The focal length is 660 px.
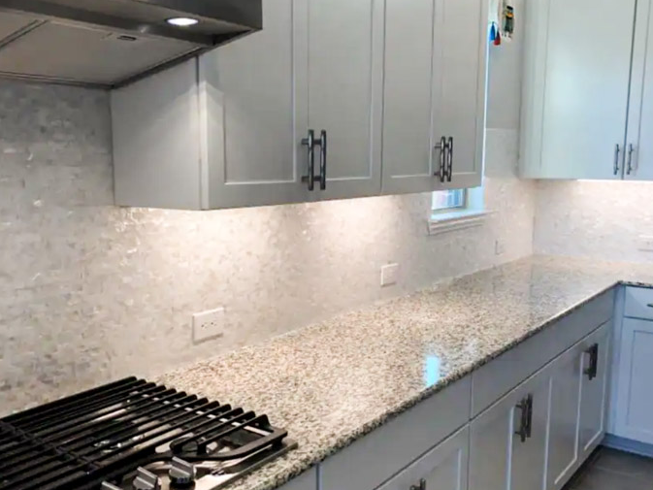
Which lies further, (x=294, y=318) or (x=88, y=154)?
(x=294, y=318)

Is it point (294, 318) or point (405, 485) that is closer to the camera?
point (405, 485)

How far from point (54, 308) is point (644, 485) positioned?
290 centimetres

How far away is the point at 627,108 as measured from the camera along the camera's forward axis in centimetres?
358

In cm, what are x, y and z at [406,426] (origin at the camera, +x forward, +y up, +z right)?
(171, -47, 21)

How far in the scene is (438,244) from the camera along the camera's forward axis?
3.21 metres

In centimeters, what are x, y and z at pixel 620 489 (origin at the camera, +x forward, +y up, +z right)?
(315, -117, 140)

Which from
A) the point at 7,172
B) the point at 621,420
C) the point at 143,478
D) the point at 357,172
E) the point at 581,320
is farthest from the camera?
the point at 621,420

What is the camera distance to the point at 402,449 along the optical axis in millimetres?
1707

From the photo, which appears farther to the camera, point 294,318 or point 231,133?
point 294,318

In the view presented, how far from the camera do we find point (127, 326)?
179cm

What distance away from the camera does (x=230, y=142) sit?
159 centimetres

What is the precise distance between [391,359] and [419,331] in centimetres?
36

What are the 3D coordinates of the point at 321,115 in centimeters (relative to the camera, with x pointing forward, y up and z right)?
(186, 36, -1)

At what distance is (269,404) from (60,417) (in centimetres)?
50

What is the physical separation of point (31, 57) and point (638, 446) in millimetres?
3462

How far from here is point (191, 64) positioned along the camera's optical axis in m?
1.50

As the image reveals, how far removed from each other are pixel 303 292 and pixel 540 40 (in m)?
2.34

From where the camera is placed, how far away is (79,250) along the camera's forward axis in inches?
65.4

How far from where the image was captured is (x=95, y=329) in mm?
1716

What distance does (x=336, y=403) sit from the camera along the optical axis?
1.66 meters

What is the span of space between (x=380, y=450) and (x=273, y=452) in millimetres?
364

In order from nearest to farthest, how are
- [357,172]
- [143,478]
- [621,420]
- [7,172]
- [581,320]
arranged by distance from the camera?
[143,478] → [7,172] → [357,172] → [581,320] → [621,420]
